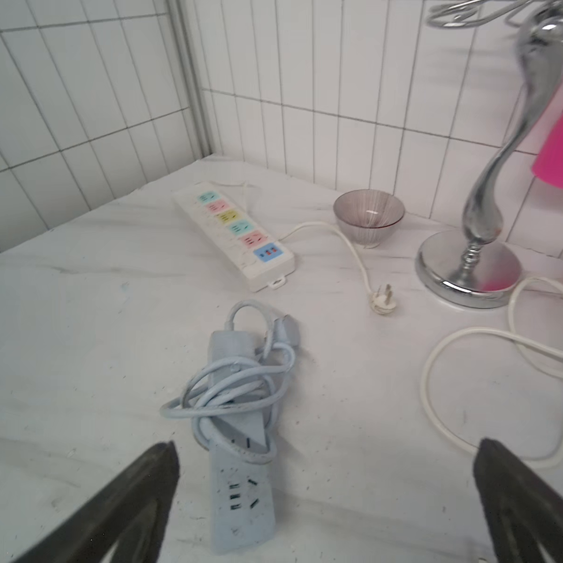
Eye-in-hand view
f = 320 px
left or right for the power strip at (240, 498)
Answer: Left, no doubt.
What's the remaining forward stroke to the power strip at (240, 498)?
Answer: About 3.3 inches, forward only.
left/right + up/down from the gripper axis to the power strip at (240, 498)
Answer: It's 2.6 inches to the left and 6.3 inches down in the gripper's frame.
